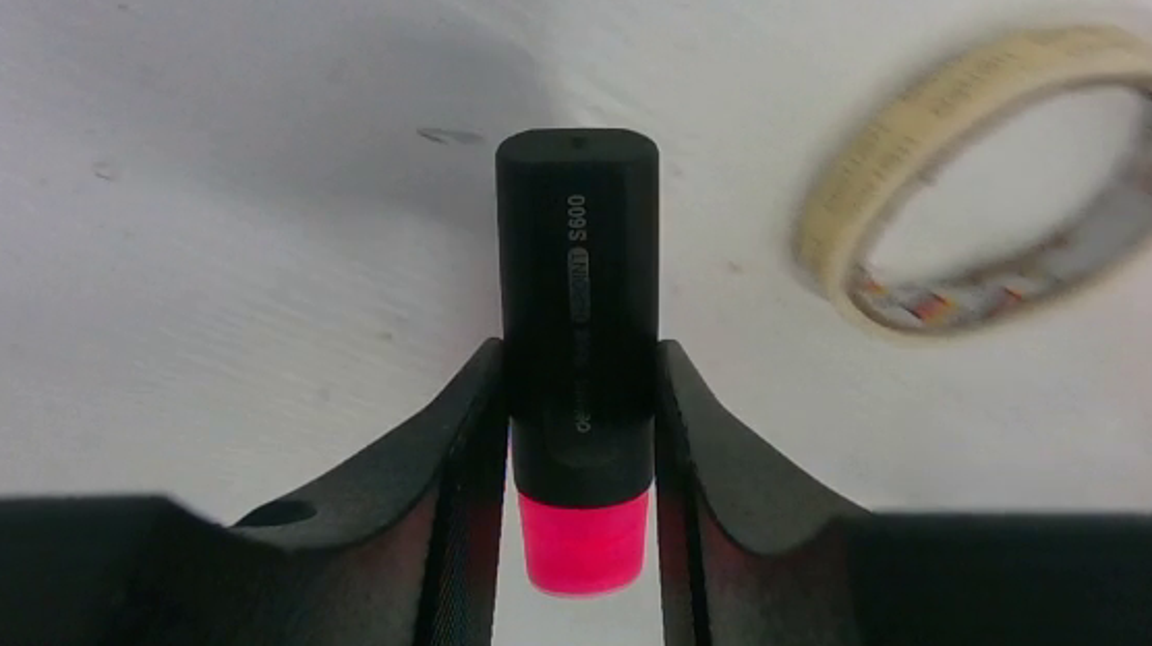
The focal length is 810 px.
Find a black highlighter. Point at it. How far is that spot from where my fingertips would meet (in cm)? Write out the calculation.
Where the fingertips would meet: pixel (575, 401), depth ~ 14.8 cm
Black highlighter: pixel (577, 189), depth ~ 11.5 cm
Ahead = object depth - fingertip depth = 11.5 - 14.8 = -3.3 cm
Right of the fingertips ~ 0.2 cm
Down from the fingertips ~ -3.5 cm
Distance = sqrt(ahead**2 + right**2 + down**2) = sqrt((-3.3)**2 + 0.2**2 + (-3.5)**2) = 4.8 cm
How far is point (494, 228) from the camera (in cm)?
17.5
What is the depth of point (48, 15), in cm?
13.1
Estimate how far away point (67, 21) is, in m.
0.133
